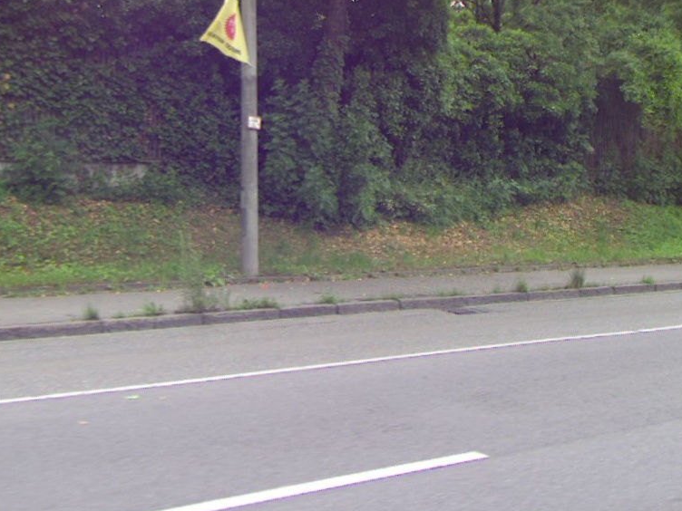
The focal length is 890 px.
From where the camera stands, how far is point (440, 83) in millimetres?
18759

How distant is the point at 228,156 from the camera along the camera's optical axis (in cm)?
1743

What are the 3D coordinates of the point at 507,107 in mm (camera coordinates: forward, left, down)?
(21852, -3932, -3445)

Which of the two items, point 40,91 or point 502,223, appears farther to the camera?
point 502,223

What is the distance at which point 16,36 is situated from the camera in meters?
15.0

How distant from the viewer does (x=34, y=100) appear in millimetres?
15383

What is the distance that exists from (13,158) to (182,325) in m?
6.38

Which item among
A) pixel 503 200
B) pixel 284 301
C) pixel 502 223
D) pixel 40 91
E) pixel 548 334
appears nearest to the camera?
pixel 548 334

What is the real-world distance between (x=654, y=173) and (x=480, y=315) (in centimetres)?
1646

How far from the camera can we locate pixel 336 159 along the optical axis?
1752 cm

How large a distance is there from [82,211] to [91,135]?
170cm

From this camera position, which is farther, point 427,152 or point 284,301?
point 427,152

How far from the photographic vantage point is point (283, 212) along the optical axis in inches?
678

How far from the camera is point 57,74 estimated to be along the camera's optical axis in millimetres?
15560

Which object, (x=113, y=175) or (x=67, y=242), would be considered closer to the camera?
(x=67, y=242)

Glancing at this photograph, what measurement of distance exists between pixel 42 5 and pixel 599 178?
627 inches

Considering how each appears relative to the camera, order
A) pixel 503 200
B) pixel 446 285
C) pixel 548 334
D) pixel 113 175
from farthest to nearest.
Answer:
pixel 503 200 → pixel 113 175 → pixel 446 285 → pixel 548 334

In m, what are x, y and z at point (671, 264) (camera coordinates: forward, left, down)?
(19.06, -6.60, 0.12)

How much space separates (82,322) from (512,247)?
11022mm

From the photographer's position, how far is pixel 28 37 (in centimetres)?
1504

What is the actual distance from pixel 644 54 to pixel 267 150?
11802 millimetres

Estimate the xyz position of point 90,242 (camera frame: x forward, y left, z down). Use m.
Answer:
(14.08, 4.05, -0.19)

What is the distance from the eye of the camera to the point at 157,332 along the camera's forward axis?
384 inches
